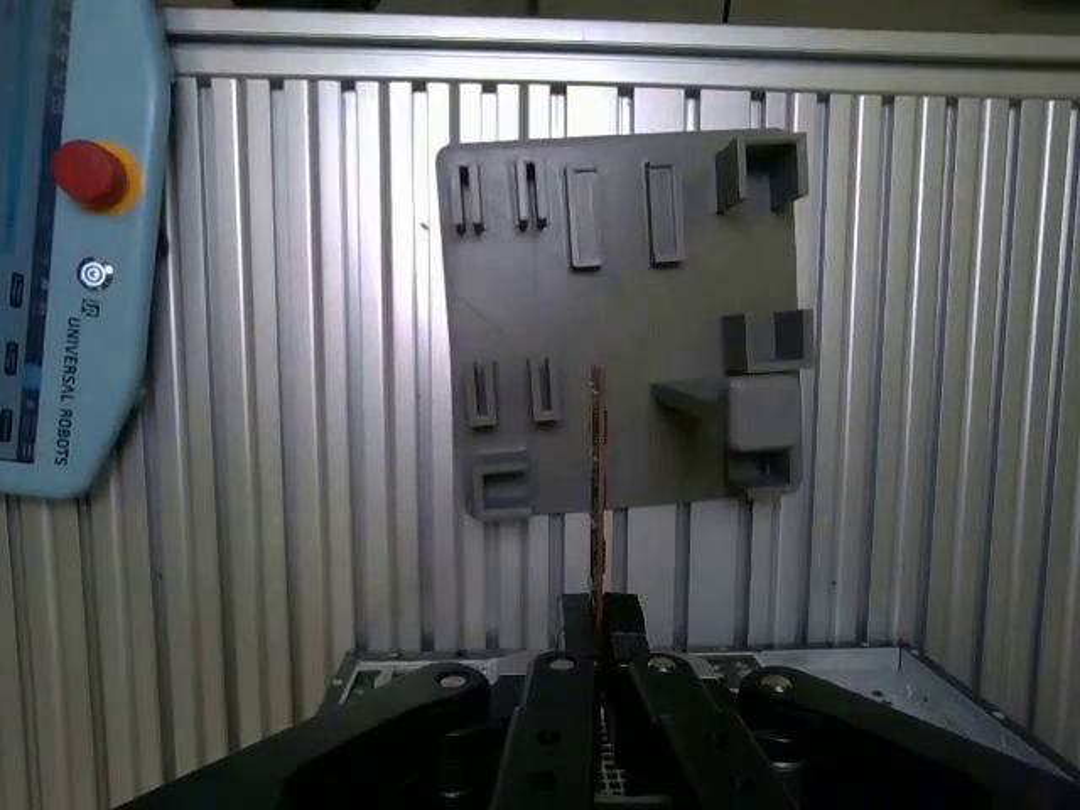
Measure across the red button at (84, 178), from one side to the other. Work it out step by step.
Physical size ≈ 2.8 cm
Edge pixels: (71, 194), (109, 151)
Apparent size = √((109 − 71)² + (194 − 151)²) = 57 px
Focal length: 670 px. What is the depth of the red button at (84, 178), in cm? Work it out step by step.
Distance = focal length × physical size ÷ apparent size = 670 × 2.8 ÷ 57 = 32.9 cm
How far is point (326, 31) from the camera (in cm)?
36.7
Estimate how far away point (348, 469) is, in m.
0.39
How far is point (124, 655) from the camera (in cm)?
39.7
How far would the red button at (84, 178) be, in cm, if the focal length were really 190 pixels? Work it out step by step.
Distance = focal length × physical size ÷ apparent size = 190 × 2.8 ÷ 57 = 9.3 cm
